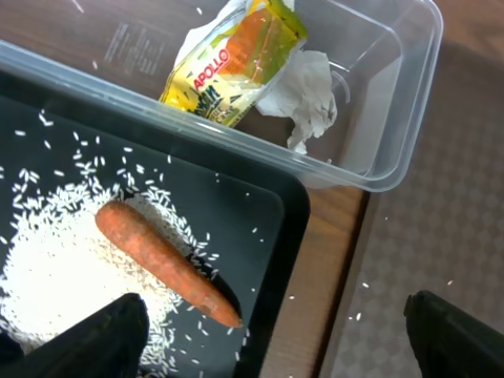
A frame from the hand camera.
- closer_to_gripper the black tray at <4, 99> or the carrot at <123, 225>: the carrot
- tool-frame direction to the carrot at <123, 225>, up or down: down
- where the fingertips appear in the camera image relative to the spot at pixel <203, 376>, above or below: above
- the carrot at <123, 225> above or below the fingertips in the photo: above
